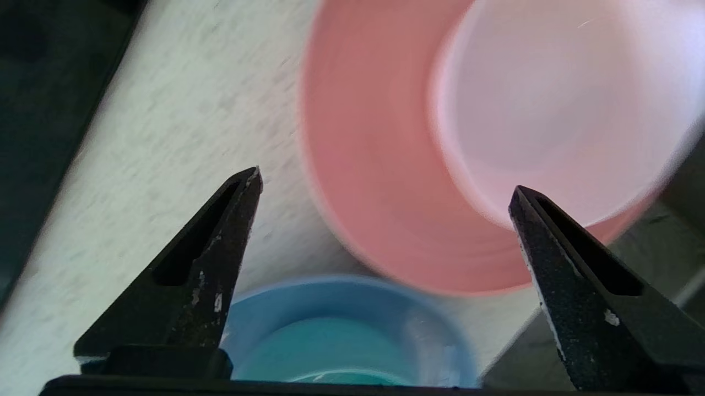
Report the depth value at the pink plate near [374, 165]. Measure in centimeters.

18.2

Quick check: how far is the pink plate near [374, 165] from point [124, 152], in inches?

4.7

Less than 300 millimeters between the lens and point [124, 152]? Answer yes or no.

Yes

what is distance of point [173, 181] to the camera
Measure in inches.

6.9

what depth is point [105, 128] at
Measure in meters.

0.159

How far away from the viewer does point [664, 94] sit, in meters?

0.210

